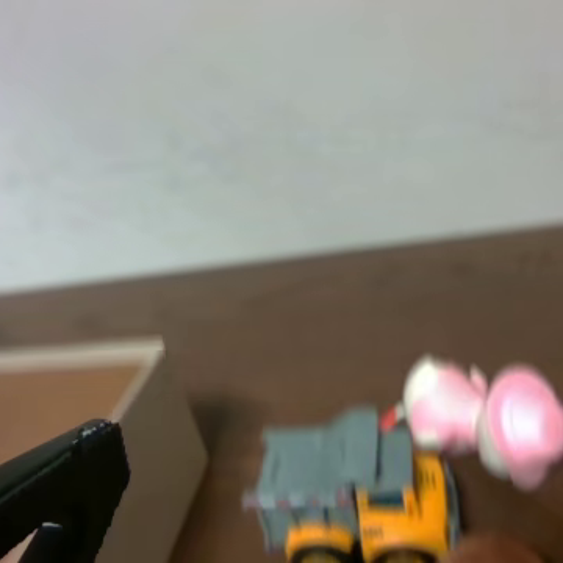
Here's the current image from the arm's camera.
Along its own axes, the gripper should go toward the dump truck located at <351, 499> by 4 mm to the left and 121 mm down.
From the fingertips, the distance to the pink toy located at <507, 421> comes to 208 mm.
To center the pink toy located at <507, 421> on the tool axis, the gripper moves 82 mm to the right and 117 mm down.
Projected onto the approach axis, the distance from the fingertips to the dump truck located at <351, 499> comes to 101 mm.
